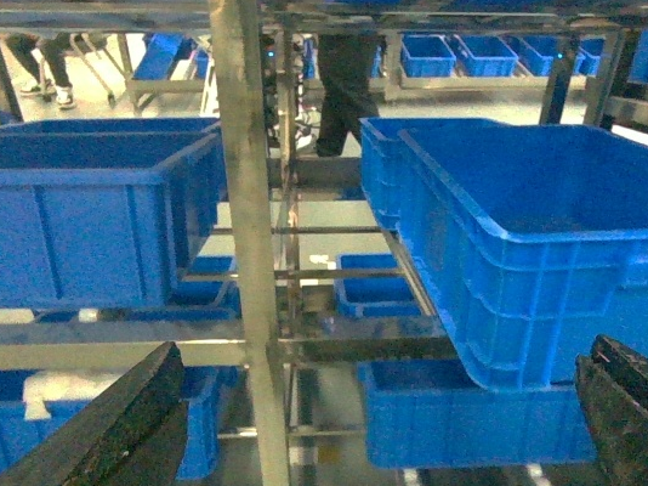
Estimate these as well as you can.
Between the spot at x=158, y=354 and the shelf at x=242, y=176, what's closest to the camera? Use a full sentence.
In the depth comparison of the spot at x=158, y=354 and the shelf at x=242, y=176, the closer one is the spot at x=158, y=354.
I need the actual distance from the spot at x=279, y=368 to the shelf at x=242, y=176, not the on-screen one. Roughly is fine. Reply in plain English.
Straight-line distance, the spot at x=279, y=368 to the shelf at x=242, y=176: 24 cm.
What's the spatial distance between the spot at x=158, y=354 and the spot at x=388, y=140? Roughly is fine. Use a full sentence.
Taking depth into account, the spot at x=158, y=354 and the spot at x=388, y=140 are 74 cm apart.
